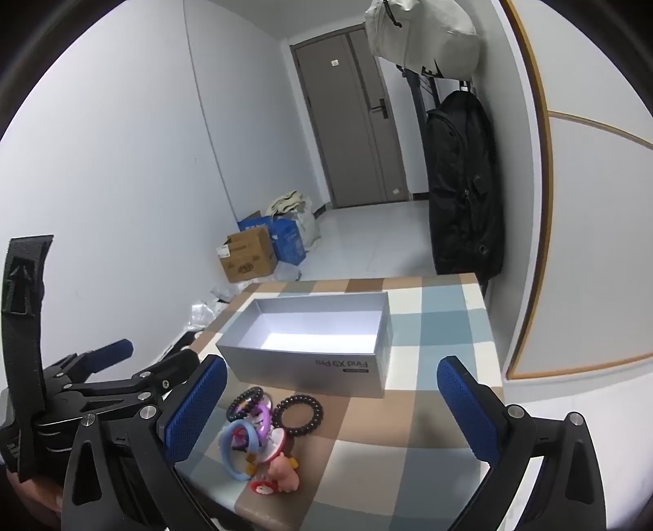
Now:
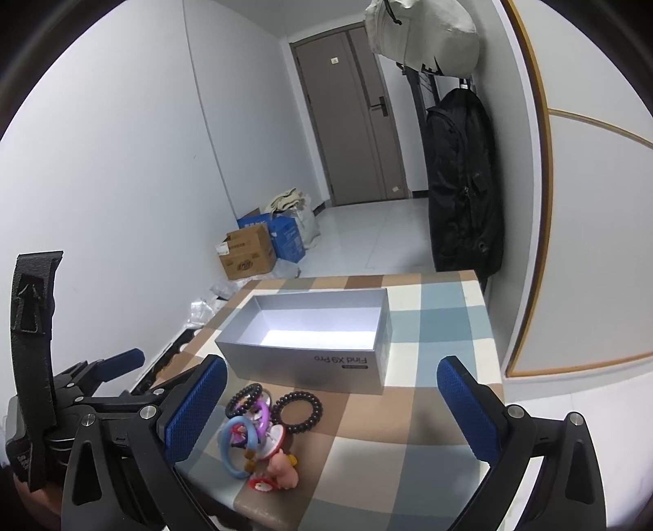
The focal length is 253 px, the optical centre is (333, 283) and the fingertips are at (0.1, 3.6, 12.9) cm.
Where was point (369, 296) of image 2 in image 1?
[370, 300]
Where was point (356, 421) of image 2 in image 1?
[357, 424]
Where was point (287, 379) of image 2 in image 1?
[288, 383]
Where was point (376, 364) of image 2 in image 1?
[377, 368]
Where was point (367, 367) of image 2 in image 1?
[368, 371]
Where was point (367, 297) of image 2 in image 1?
[367, 301]
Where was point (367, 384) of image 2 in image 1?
[367, 388]
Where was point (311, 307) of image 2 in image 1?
[312, 311]
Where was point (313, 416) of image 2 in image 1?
[314, 420]
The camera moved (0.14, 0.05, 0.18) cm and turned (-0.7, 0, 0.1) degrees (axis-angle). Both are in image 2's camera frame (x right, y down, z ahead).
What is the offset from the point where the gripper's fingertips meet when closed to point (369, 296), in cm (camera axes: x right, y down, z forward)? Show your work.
Same point in image 1: (370, 300)
Lens distortion: small
Without the rotation = (370, 300) rotated by (0.7, 0, -0.1) degrees = (370, 297)
Disparity in x = 370 - 369 = 1 px, too small to triangulate
Estimated depth ≈ 28.7 cm
Right of the camera = (x - centre x) × depth / focal length = (369 - 333) × 28.7 / 253 = 4.1 cm
Down from the camera = (y - centre y) × depth / focal length = (296 - 283) × 28.7 / 253 = 1.5 cm
From the fingertips = (right, down, depth) - fingertips = (4.1, 1.5, 28.7) - (0.1, 3.6, 12.9) = (4.0, -2.1, 15.8) cm
If I closed now, would that point be between the fingertips? no
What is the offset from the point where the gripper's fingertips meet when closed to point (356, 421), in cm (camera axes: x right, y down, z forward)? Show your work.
Same point in image 1: (357, 424)
Lens distortion: too large to triangulate
Estimated depth ≈ 20.7 cm
Right of the camera ≈ 2.2 cm
Down from the camera ≈ 12.7 cm
From the fingertips = (right, down, depth) - fingertips = (2.2, 12.7, 20.7) - (0.1, 3.6, 12.9) = (2.1, 9.1, 7.8) cm
If I closed now, would that point be between the fingertips? no
